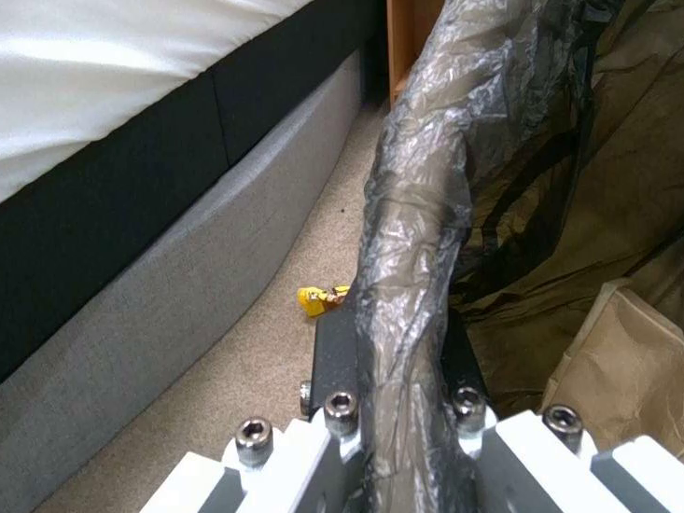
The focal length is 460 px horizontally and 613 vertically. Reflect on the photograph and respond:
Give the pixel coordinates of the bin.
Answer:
(638,372)

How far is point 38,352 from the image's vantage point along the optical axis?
48.8cm

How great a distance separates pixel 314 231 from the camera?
36.58 inches

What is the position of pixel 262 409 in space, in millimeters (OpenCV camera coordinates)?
(-112, 162, 646)

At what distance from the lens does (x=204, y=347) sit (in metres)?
0.727

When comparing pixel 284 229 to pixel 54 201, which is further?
pixel 284 229

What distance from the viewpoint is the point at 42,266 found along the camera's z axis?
0.454m

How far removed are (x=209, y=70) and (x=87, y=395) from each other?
0.356 m

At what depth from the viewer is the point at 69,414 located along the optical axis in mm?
550

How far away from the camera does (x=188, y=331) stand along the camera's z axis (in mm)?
684

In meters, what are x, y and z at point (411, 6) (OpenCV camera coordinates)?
(0.185, -0.502, 1.219)

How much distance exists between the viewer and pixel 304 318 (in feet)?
2.521

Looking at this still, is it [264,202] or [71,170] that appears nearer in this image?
[71,170]

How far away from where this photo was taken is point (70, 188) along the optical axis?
18.35 inches

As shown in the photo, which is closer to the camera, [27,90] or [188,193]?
[27,90]

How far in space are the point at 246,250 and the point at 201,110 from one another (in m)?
0.192

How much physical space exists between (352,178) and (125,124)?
601mm

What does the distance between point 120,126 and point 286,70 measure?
1.206 ft
